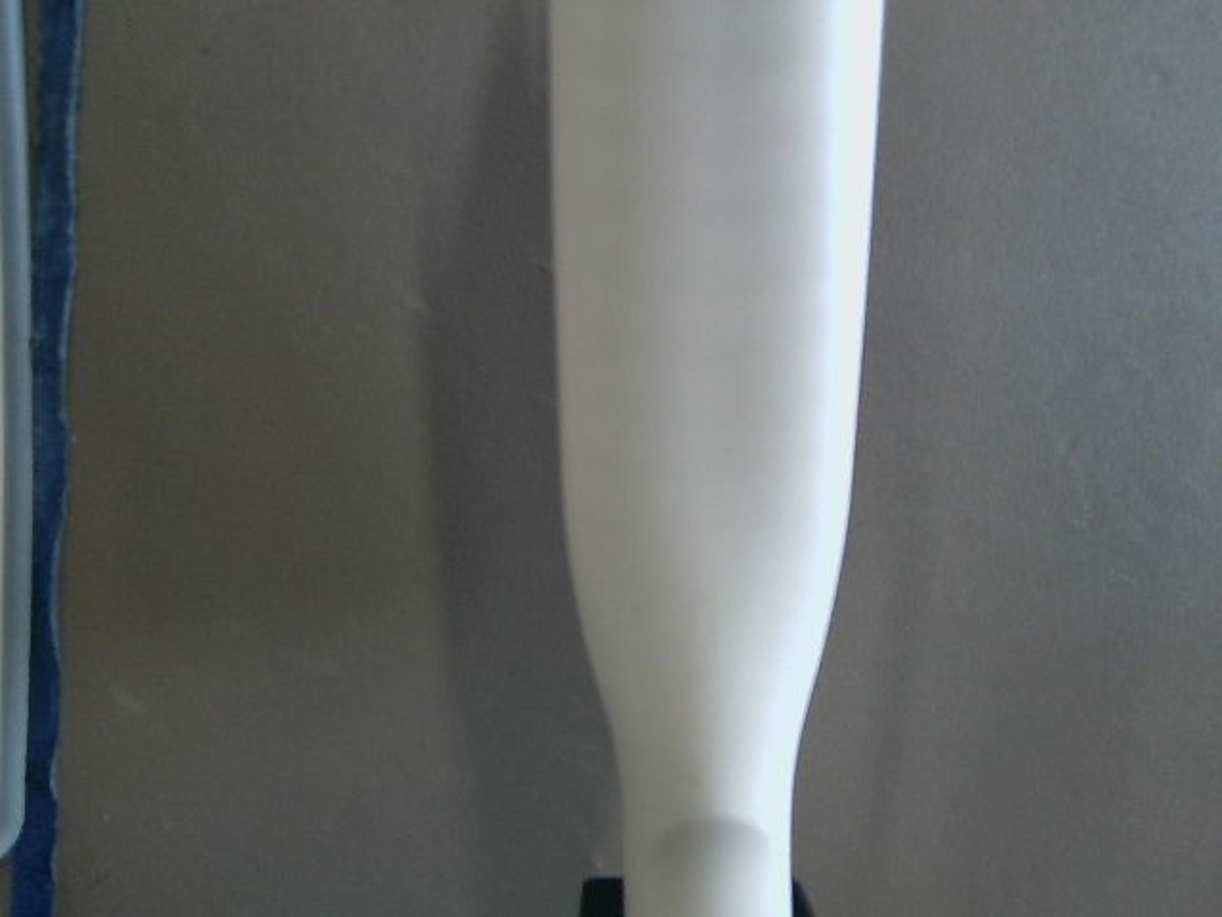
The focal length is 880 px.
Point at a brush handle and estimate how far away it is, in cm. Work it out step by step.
Position in the image: (715, 119)
Endpoints: (562, 458), (850, 458)
Apparent size = 850 − 562 = 288 px
Real size ≈ 4.1 cm
Distance from the camera = focal length × real size / apparent size = 880 × 4.1 / 288 = 12.5 cm
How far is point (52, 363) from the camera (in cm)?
19.1
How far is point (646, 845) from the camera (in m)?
0.118
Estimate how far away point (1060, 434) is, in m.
0.197
